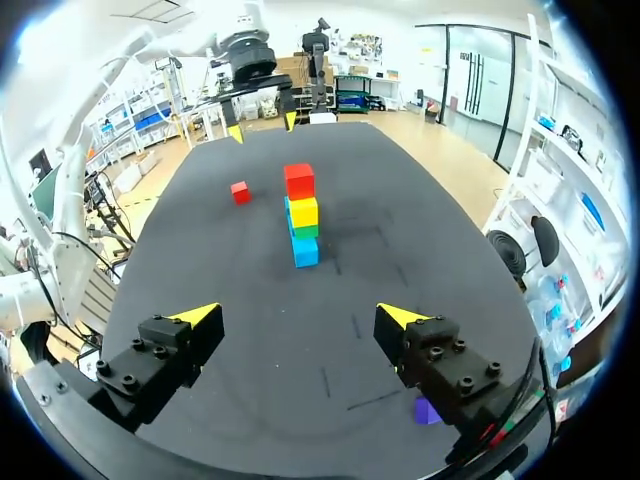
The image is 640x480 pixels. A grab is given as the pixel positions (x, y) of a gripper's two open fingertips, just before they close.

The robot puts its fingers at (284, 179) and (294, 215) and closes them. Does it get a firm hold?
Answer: Yes

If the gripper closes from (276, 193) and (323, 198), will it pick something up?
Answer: Yes

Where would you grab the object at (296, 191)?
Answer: [[279, 202], [324, 198]]

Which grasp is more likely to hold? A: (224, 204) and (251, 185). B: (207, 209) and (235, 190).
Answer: A

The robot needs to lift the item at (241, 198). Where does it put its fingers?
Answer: [[229, 200], [254, 192]]

